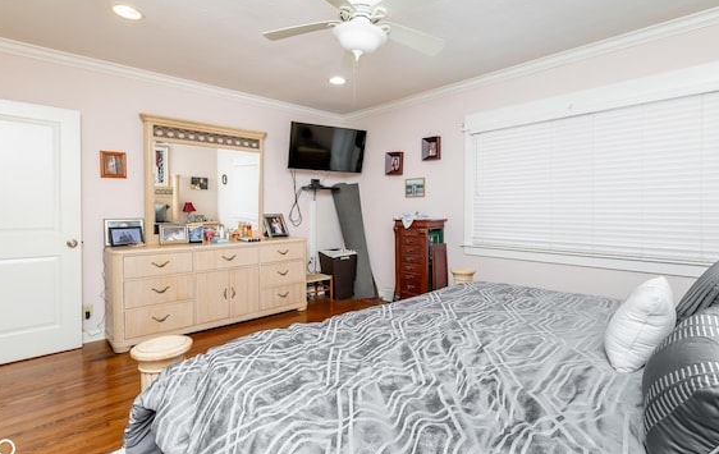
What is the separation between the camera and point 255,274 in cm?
383

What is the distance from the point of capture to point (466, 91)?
3.77 m

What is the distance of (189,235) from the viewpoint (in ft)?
12.0

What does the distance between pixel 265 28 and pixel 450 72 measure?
1770mm

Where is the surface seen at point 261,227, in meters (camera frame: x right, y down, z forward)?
(-1.16, 0.00, 4.31)

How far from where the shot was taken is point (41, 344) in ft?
9.71

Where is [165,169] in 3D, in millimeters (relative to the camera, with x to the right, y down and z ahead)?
(-1924, -575, 3600)

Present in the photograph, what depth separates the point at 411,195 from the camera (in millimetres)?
4350

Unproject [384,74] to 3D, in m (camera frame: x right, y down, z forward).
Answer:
(0.24, -1.48, 3.50)

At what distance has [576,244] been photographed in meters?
3.09

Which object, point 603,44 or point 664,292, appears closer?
point 664,292

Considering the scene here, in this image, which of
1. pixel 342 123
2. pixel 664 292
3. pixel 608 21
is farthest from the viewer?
pixel 342 123

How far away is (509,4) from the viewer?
7.54ft

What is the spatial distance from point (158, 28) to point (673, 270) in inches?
163

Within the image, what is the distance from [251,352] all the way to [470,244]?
113 inches

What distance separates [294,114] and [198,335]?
2.86 m

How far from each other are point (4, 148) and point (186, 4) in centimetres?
188

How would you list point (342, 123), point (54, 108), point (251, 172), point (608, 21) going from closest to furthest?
point (608, 21)
point (54, 108)
point (251, 172)
point (342, 123)

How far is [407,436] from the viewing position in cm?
94

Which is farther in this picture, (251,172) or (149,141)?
(251,172)

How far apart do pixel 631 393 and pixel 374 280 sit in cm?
373

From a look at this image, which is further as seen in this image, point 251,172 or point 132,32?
point 251,172

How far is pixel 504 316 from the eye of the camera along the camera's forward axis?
1891 millimetres
